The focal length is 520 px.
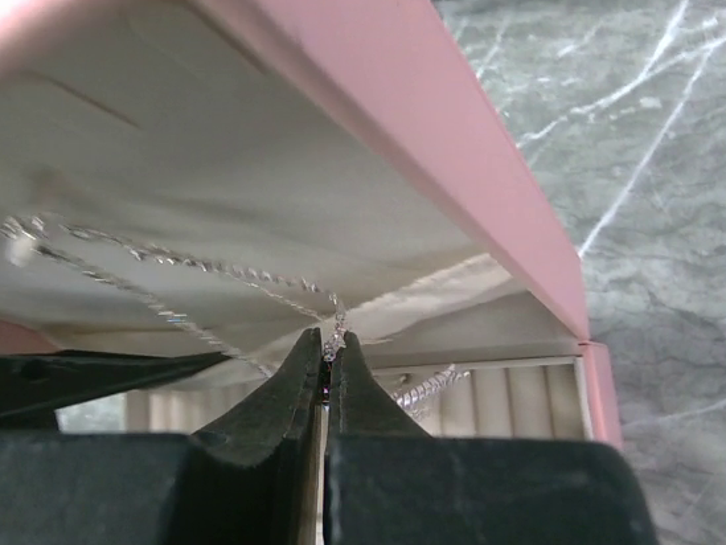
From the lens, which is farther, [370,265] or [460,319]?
[460,319]

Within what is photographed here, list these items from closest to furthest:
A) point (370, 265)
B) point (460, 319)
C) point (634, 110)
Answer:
point (370, 265) → point (460, 319) → point (634, 110)

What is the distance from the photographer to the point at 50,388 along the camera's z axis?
0.161 m

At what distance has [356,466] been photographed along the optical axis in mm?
32

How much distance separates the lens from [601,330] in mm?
240

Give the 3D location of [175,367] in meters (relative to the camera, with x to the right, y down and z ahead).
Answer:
(-0.071, 0.036, 0.194)

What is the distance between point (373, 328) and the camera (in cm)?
18.9

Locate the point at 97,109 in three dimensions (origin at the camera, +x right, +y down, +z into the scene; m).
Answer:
(-0.034, -0.021, 0.066)

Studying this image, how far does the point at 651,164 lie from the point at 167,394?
0.847 ft

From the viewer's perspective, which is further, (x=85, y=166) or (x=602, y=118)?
(x=602, y=118)

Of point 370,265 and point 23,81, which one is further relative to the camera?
point 370,265

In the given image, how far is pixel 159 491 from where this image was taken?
0.102ft

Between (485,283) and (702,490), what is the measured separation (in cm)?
14.5

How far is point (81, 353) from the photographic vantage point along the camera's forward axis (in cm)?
18.8

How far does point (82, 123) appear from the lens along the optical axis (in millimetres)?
69

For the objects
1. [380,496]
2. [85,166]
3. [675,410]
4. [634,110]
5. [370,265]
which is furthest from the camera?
[634,110]

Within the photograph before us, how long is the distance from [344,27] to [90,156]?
0.140 feet

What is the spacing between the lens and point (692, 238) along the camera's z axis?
0.228 meters

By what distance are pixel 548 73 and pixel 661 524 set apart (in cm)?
21.6

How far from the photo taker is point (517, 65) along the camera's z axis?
0.276 m

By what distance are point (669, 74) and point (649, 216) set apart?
66mm

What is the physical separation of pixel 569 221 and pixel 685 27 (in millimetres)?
101

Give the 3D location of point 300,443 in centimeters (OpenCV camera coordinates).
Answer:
(-0.9, 2.4, 7.1)
